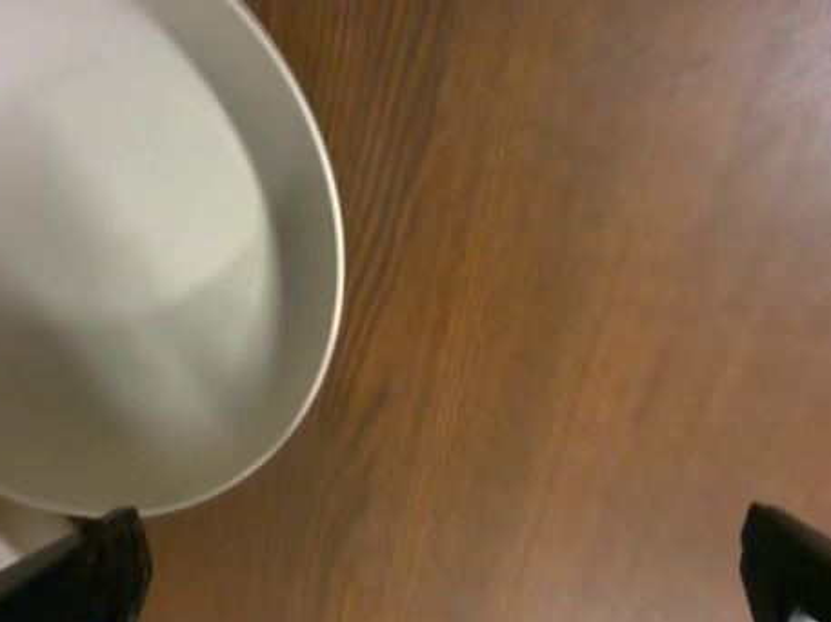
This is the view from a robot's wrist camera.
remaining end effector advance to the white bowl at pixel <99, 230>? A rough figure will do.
16 centimeters

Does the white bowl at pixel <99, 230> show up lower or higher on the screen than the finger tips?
higher

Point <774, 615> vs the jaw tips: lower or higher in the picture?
lower

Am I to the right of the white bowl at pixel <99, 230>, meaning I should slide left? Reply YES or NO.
YES

